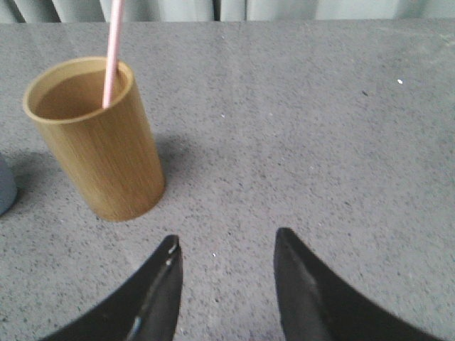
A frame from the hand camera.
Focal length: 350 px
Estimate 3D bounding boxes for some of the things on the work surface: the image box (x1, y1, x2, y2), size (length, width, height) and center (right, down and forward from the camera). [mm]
brown cup: [23, 57, 165, 221], [81, 77, 129], [-107, -20, 310] mm

